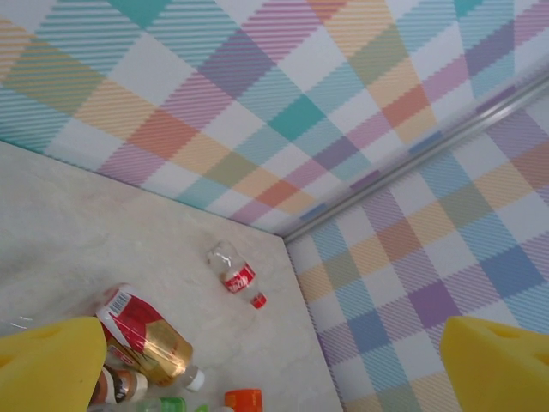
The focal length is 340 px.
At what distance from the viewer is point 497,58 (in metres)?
0.672

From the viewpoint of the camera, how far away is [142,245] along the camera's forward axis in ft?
1.880

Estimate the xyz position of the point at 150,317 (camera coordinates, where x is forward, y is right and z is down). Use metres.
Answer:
(0.432, -0.153, 0.142)

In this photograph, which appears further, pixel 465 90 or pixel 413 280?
pixel 413 280

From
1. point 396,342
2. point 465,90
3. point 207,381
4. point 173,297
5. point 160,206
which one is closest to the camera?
point 207,381

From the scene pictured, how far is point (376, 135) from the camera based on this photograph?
76.2cm

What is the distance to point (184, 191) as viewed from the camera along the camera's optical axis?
718mm

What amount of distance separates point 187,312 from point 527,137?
82.7 cm

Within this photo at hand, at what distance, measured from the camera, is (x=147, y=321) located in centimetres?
42.5

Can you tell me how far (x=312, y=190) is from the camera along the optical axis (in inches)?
34.81

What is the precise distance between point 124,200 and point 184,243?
5.47 inches

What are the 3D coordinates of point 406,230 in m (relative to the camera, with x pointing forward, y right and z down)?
(0.867, 0.353, 0.060)

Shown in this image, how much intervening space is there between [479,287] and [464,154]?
322mm

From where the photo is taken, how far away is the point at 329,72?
57.0cm

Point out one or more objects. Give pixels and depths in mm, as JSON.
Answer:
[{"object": "red-and-gold bottle", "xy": [142, 330], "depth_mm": 415}]

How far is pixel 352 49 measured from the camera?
54.2 cm

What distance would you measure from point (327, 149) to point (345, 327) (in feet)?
1.553

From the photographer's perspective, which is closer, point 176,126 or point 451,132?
point 176,126
